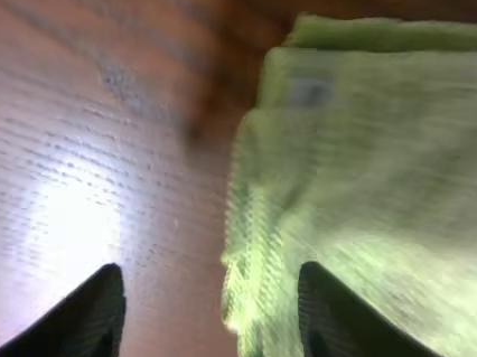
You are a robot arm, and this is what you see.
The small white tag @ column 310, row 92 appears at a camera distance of 11cm.
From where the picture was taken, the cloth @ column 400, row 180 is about 12cm away.
